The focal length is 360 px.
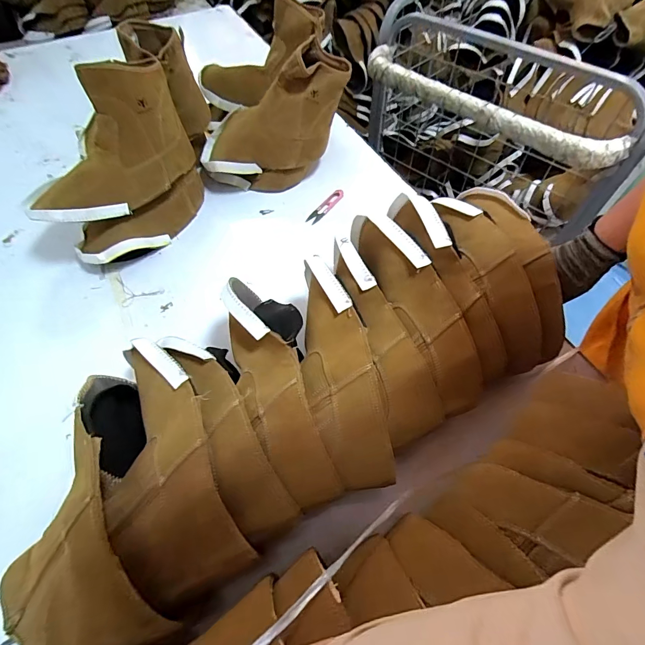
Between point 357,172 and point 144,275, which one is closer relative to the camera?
point 144,275

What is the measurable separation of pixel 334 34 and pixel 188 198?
4.005 ft

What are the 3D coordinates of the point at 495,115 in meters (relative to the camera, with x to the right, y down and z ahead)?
(0.457, -0.548, 0.960)

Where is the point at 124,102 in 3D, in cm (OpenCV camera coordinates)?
(-30.3, -33.8, 55.6)

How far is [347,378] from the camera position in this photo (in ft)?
1.219

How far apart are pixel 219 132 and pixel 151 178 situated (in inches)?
8.27

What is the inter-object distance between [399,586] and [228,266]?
1.652 ft

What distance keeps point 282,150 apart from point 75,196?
0.355 m

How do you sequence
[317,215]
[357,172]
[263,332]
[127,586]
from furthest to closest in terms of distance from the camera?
[357,172] > [317,215] > [263,332] > [127,586]

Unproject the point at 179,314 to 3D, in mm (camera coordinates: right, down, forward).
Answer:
(-229, -12, 582)

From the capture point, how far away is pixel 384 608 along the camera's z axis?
0.285m

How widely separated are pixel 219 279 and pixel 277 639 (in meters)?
0.482

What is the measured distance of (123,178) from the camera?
59.5 cm

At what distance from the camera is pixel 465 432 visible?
1.485 ft

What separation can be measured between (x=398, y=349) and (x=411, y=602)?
221 mm

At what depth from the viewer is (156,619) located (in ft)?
0.978

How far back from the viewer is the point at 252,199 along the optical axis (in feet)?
2.366

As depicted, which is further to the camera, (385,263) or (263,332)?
(385,263)

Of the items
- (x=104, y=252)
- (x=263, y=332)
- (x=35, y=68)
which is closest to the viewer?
(x=263, y=332)

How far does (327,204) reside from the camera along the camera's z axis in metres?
0.707

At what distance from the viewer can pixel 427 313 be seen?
1.380ft

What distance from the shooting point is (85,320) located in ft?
1.879

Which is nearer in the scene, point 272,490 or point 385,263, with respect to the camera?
point 272,490
